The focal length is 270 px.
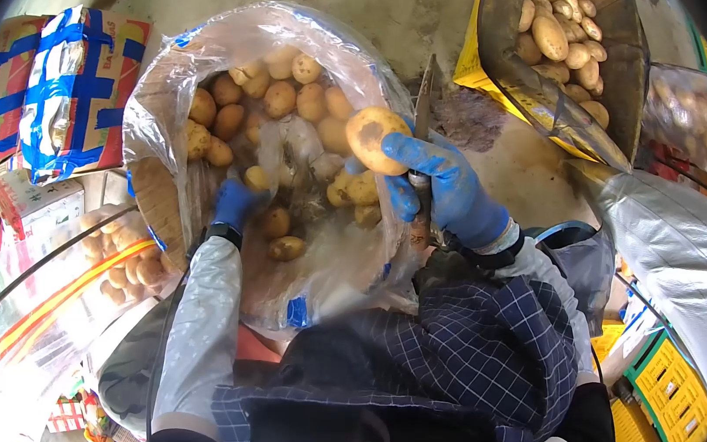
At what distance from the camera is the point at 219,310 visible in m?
0.293

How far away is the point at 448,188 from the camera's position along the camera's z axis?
0.222 metres

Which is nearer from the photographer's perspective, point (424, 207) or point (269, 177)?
point (424, 207)

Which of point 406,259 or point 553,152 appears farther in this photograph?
point 553,152

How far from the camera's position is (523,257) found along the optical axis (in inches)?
9.69

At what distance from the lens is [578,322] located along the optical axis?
0.691 feet

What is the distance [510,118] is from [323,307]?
0.555m

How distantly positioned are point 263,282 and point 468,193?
1.266 ft

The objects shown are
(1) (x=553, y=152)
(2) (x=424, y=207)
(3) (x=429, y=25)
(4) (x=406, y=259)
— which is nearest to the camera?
(2) (x=424, y=207)

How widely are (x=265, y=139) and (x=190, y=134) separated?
0.491 ft

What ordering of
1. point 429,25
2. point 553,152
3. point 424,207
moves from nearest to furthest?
point 424,207 < point 429,25 < point 553,152

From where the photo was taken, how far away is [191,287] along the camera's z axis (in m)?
0.299

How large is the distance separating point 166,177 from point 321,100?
0.319 m

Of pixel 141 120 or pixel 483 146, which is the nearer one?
pixel 141 120

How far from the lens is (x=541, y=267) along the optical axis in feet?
0.808

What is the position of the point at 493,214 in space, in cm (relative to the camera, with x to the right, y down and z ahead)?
(13.6, -0.9, 23.6)

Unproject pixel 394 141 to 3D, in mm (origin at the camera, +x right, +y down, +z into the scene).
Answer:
(34, -65, 212)

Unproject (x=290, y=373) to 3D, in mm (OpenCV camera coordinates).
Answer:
(-94, 229, 351)

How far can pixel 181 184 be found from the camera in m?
0.404

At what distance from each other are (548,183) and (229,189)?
74.6 cm

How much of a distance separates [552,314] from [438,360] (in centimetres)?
15.0

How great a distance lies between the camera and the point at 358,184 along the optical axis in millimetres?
471

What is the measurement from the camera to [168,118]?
13.78 inches
